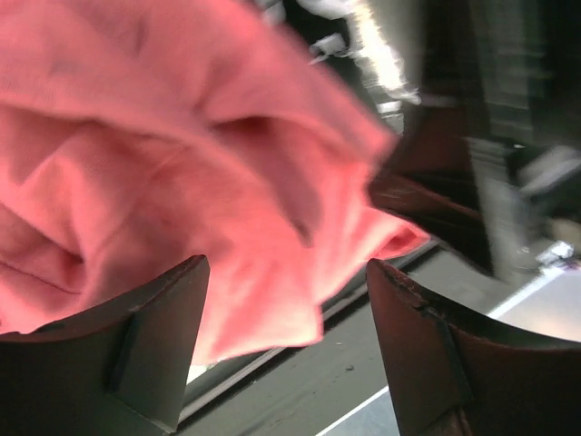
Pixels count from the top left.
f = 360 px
Question: Give the distance from the end effector fingertips to the pink cloth seen at (172, 131). [metres] No need to be exact. Digits only.
Answer: 0.07

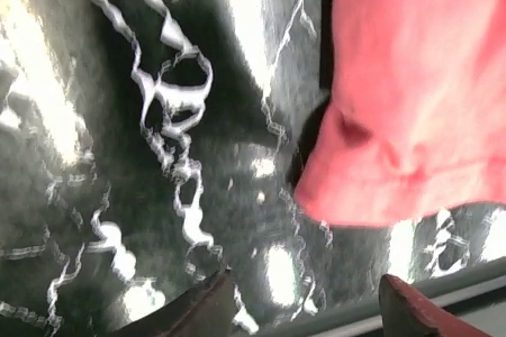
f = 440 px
Question: Give the distance from the end effector fingertips to the red cloth seen at (469, 53). [metres] No need to be exact. Digits only.
Answer: 0.11

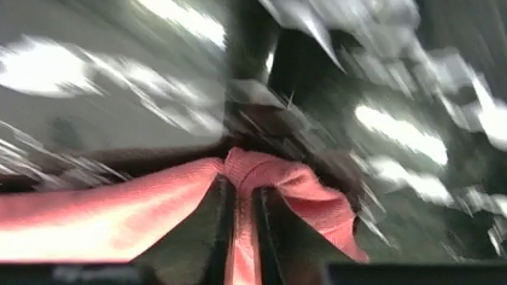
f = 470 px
Question: Give the distance from the end effector fingertips to the pink cloth seen at (105, 224). [metres] No need to be exact. Digits only.
Answer: 0.05

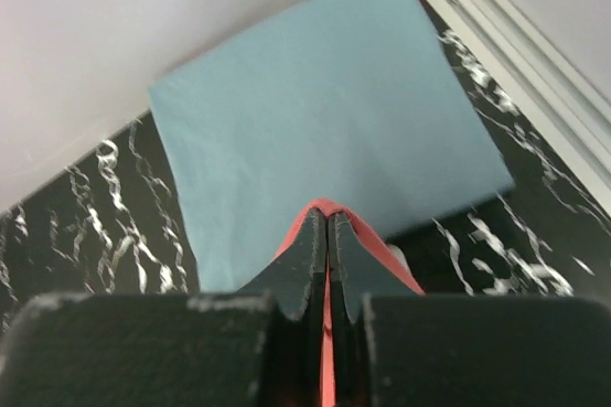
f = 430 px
Question: Give the distance from the end effector fingertips to the grey-blue cloth seen at (335, 99). [metres] No need to be exact. Digits only.
Answer: 0.22

